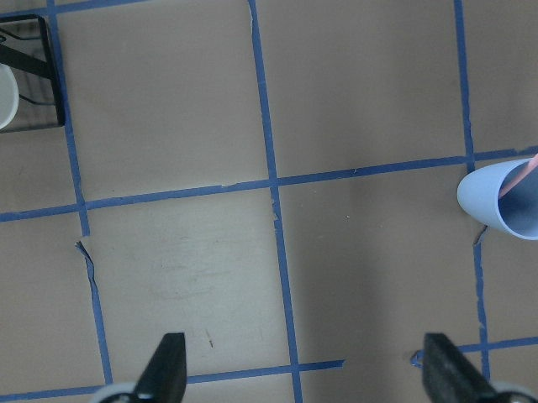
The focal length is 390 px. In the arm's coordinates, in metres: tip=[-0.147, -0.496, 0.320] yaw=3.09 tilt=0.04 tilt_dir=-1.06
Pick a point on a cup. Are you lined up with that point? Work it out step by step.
Cup: pixel (504, 201)
Spot straight below the gripper: (287, 229)
Offset right in the picture ≈ 0.263 m
Offset up in the picture ≈ 0.033 m
Picture right, in the arm's axes = (cos(yaw), sin(yaw)) = (cos(3.09), sin(3.09)) = (-0.999, 0.052)
Picture up, in the arm's axes = (-sin(yaw), cos(yaw)) = (-0.052, -0.999)
Move = offset right × picture right + offset up × picture up = 0.263 × (-0.999, 0.052) + 0.033 × (-0.052, -0.999) = (-0.264, -0.019) m
Target = tip + move = (-0.147, -0.496) + (-0.264, -0.019) = (-0.411, -0.515) m
Length of the move = √((-0.264)² + (-0.019)²) = 0.265 m
Lined up (within 0.02 m)? 0.265 ≥ 0.02, so no
